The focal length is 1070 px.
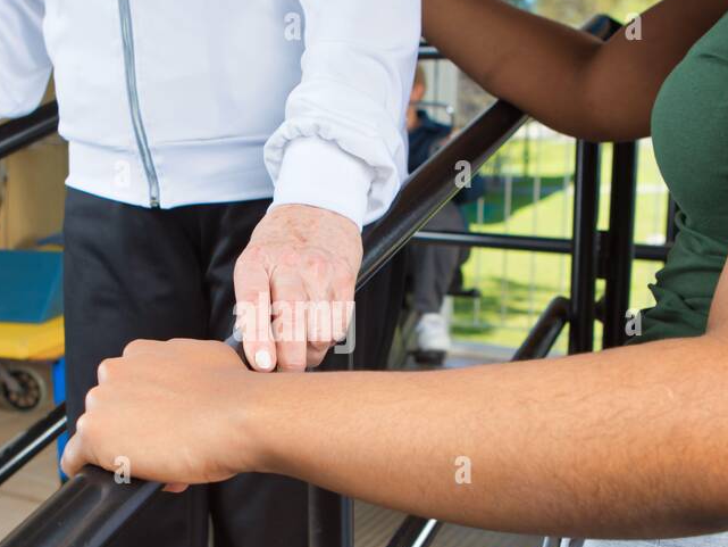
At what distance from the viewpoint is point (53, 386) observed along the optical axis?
452 cm

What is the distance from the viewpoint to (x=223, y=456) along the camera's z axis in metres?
0.59

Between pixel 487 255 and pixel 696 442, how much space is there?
6425 millimetres

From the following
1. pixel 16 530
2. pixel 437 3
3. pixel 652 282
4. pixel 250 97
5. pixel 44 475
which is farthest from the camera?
pixel 44 475

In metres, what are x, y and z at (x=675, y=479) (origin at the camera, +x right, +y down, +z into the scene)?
(0.15, 0.10, 0.53)

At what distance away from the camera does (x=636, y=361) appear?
0.56 m

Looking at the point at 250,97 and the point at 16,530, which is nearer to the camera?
the point at 16,530

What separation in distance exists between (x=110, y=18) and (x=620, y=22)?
2.21ft

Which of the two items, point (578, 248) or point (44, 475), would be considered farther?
point (44, 475)

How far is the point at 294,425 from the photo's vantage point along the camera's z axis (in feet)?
1.91

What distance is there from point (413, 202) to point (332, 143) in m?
0.09

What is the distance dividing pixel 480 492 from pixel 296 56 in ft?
2.27

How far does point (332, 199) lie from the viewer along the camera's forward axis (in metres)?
0.91

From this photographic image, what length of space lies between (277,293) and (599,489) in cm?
31

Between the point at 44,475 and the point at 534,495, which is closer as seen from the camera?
the point at 534,495

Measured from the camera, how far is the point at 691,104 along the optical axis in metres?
0.79

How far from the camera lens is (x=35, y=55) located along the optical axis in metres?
1.43

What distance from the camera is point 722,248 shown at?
0.83m

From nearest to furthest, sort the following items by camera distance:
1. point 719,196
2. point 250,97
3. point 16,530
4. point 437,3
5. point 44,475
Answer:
point 16,530 → point 719,196 → point 250,97 → point 437,3 → point 44,475

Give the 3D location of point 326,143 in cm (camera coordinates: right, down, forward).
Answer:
(-3, -11, 94)

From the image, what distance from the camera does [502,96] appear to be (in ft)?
4.23

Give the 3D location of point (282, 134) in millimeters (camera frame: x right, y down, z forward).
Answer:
(-73, -122, 960)

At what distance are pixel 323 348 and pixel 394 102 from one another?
0.34 meters
